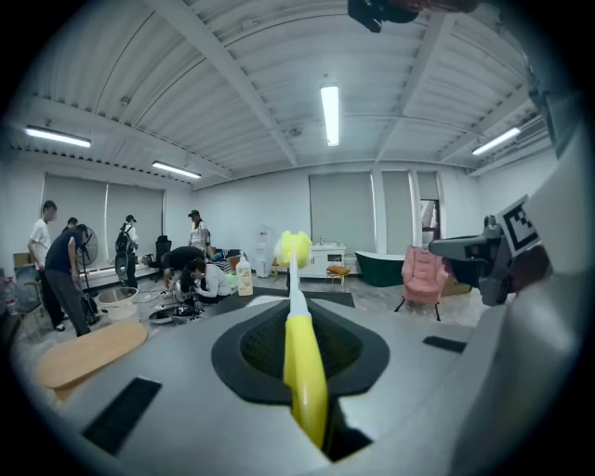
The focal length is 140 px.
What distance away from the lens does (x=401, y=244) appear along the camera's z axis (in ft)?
9.667

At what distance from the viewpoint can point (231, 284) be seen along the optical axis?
2.587 m

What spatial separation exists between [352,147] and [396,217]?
1.937m

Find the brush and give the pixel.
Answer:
(304,358)

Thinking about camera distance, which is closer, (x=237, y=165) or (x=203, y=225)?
(x=203, y=225)

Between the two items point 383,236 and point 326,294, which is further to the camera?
point 383,236

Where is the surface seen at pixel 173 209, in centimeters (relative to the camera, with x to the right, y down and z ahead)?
(-367.1, -71.7, 337.9)

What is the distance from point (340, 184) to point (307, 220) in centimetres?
123.9

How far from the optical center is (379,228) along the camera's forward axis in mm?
2952

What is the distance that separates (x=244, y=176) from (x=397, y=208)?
399.2cm

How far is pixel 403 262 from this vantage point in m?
2.301

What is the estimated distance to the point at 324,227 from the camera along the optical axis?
3.390 metres

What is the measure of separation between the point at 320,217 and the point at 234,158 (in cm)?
245.1

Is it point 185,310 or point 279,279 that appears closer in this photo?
point 185,310

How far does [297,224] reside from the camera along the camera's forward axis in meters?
3.443

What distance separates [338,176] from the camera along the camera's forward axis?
10.770ft

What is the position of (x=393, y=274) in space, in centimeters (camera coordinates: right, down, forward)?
(191.3, 80.8, 234.9)

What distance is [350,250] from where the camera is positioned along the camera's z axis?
10.643 feet
